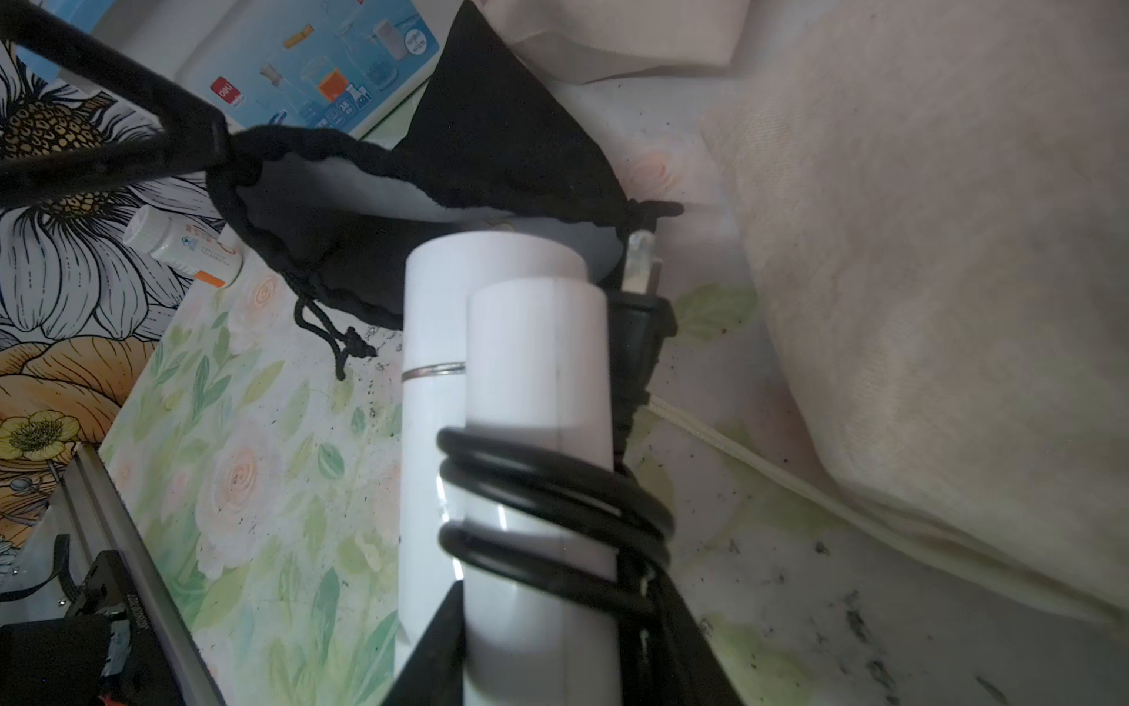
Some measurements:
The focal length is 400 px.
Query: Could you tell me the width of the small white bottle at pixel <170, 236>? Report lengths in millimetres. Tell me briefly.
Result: The small white bottle at pixel <170, 236> is roughly 47mm across.
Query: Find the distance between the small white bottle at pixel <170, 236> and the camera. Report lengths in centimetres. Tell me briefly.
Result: In camera coordinates, the small white bottle at pixel <170, 236> has a depth of 36.9cm.
